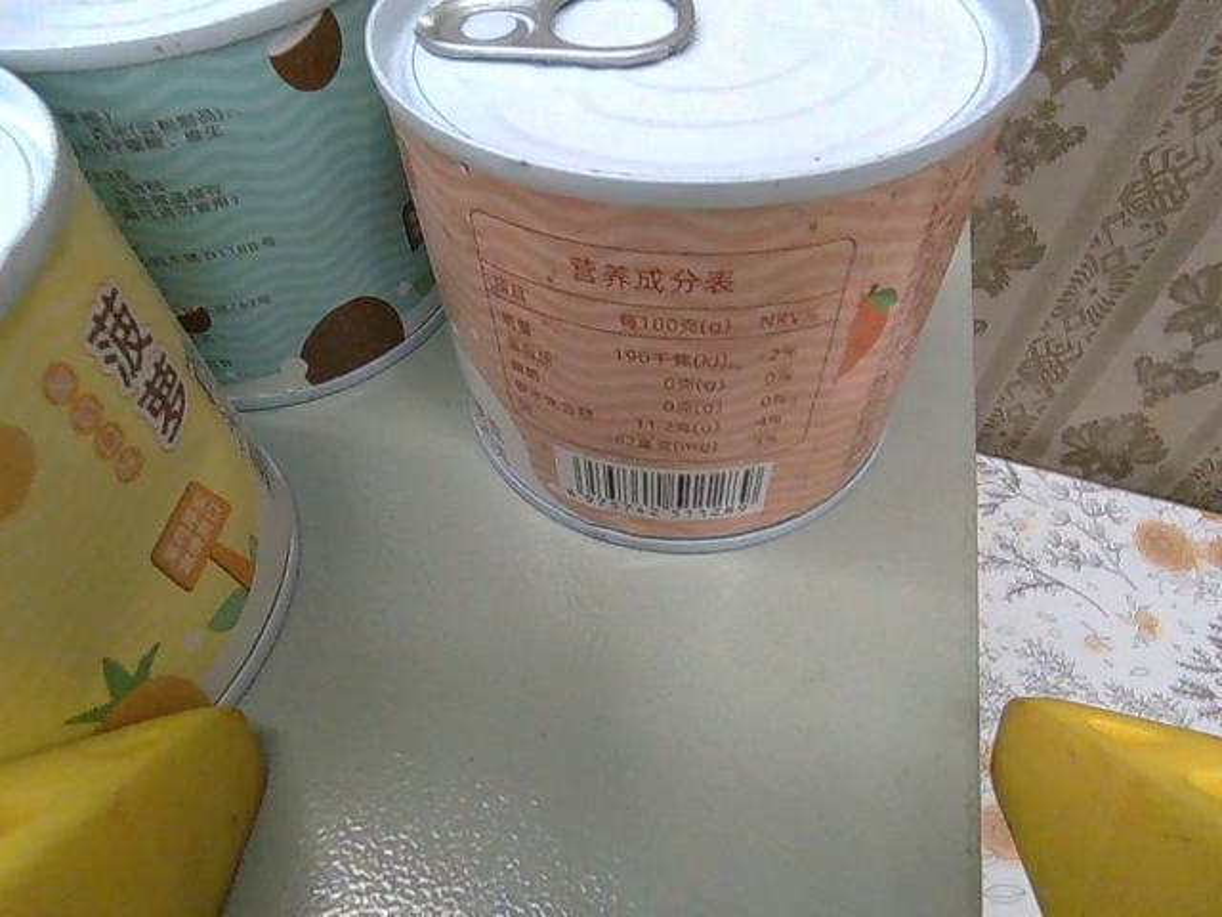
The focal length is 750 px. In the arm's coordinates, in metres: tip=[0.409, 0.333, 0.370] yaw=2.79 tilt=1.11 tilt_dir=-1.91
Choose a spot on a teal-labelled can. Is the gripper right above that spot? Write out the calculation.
Teal-labelled can: at (226, 125)
Spot straight below the gripper: (626, 749)
Error right in the image ≈ -0.049 m
Error up in the image ≈ 0.060 m
Image right, in the arm's axes = (cos(yaw), sin(yaw)) = (cos(2.79), sin(2.79)) = (-0.939, 0.344)
Image up, in the arm's axes = (-sin(yaw), cos(yaw)) = (-0.344, -0.939)
Move = error right × image right + error up × image up = -0.049 × (-0.939, 0.344) + 0.060 × (-0.344, -0.939) = (0.025, -0.073) m
Goal = tip + move = (0.409, 0.333) + (0.025, -0.073) = (0.434, 0.260) m
Distance to move = √(0.025² + (-0.073)²) = 0.077 m
Lined up (within 0.02 m)? 0.077 ≥ 0.02, so no
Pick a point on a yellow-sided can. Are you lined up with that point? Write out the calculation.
Yellow-sided can: at (149, 524)
Spot straight below the gripper: (626, 749)
Error right in the image ≈ -0.051 m
Error up in the image ≈ 0.013 m
Image right, in the arm's axes = (cos(yaw), sin(yaw)) = (cos(2.79), sin(2.79)) = (-0.939, 0.344)
Image up, in the arm's axes = (-sin(yaw), cos(yaw)) = (-0.344, -0.939)
Move = error right × image right + error up × image up = -0.051 × (-0.939, 0.344) + 0.013 × (-0.344, -0.939) = (0.043, -0.030) m
Goal = tip + move = (0.409, 0.333) + (0.043, -0.030) = (0.452, 0.303) m
Distance to move = √(0.043² + (-0.030)²) = 0.052 m
Lined up (within 0.02 m)? 0.052 ≥ 0.02, so no
